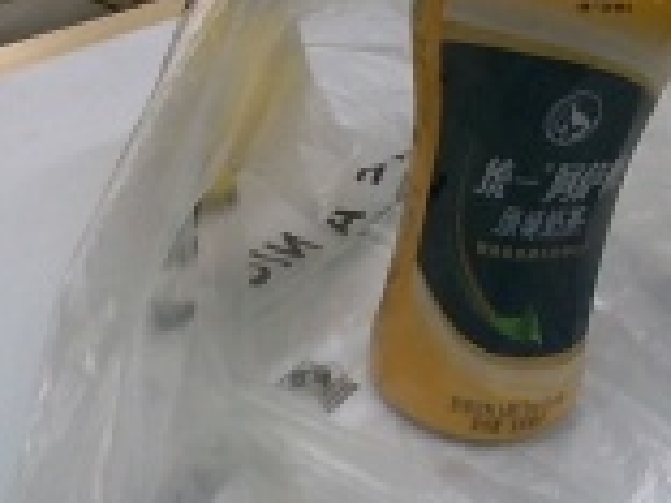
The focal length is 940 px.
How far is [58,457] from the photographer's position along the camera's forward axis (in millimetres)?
243

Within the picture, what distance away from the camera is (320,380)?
27.6 centimetres

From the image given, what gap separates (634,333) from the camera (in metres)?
0.307

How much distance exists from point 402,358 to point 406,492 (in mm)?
36

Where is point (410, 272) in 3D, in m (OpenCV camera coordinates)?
(0.019, 0.006, 0.244)

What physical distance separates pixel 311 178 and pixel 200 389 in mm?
98

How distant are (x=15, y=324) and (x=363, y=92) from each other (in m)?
0.210

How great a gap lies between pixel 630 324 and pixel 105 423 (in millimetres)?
171

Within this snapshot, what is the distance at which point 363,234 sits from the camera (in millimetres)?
334

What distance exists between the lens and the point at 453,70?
0.696 ft

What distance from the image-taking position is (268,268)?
0.303 metres

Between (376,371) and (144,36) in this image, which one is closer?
(376,371)

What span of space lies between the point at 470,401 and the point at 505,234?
0.052 meters

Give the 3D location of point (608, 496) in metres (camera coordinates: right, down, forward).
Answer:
(0.072, 0.065, 0.251)

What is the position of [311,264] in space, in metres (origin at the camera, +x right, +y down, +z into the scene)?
(-0.009, 0.005, 0.313)

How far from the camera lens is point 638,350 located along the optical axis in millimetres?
300

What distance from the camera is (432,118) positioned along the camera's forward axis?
0.224 meters

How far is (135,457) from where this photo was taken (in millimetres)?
245

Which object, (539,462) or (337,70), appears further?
(337,70)

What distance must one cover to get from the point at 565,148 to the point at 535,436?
0.091 m
